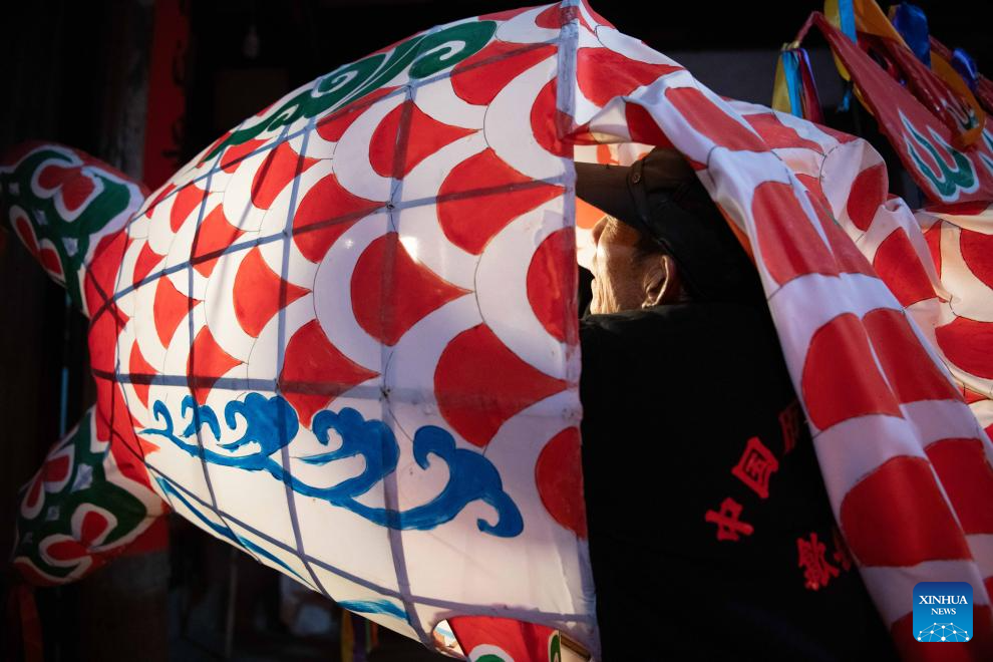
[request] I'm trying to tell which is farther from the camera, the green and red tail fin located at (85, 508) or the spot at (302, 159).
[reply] the green and red tail fin located at (85, 508)
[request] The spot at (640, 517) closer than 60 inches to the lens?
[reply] yep
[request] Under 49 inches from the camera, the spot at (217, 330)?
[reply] yep
